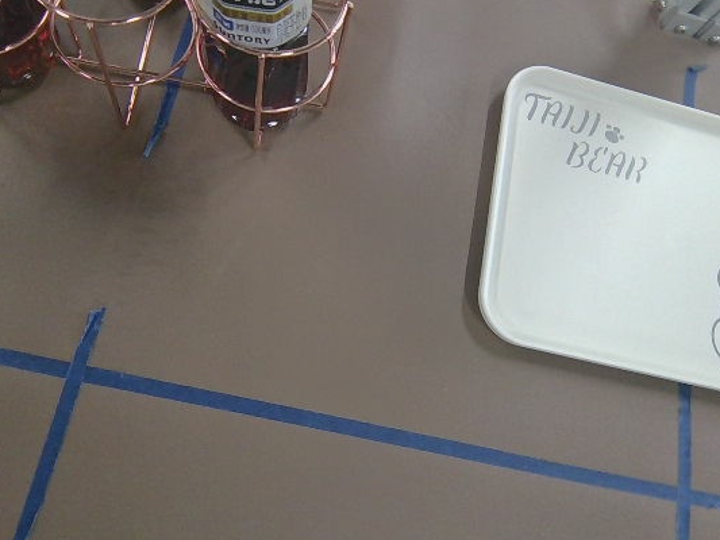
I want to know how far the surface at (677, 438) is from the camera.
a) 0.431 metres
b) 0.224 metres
a)

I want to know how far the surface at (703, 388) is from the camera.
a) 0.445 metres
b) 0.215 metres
a)

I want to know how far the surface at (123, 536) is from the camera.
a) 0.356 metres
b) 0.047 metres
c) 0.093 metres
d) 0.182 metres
a)

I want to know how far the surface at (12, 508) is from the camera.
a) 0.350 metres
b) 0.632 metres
a)

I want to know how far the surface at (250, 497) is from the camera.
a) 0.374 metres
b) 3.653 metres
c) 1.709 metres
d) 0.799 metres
a)

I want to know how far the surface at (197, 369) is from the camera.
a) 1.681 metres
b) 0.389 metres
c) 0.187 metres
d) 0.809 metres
b)

